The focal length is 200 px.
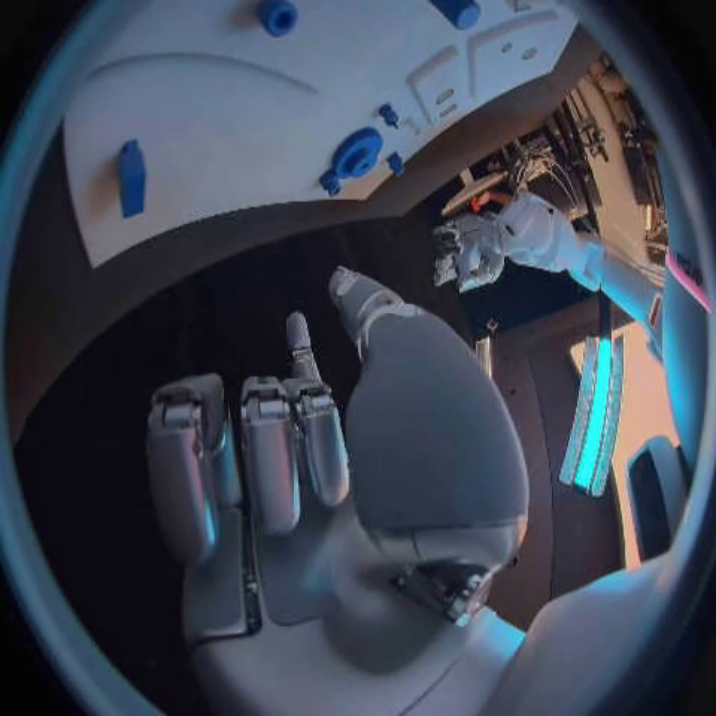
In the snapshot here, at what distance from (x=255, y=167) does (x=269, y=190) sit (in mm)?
37

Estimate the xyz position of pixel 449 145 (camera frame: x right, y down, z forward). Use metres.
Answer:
(0.186, -0.325, 0.275)

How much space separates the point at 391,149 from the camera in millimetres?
214

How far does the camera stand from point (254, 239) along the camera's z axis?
234mm

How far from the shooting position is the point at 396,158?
0.23 meters

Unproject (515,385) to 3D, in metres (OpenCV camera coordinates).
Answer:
(1.850, 0.244, 1.836)

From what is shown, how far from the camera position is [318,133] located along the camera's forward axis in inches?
5.10

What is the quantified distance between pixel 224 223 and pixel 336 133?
0.13 m

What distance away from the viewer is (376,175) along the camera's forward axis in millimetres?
267

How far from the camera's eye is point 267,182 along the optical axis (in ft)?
0.49

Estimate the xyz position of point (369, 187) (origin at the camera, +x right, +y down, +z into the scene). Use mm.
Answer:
(30, -233, 296)

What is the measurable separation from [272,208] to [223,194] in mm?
77

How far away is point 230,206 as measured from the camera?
14.1cm

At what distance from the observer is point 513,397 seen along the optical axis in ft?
5.82

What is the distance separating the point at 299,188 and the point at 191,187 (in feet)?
0.40

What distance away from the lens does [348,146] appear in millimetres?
159

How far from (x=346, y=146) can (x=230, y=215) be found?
125mm
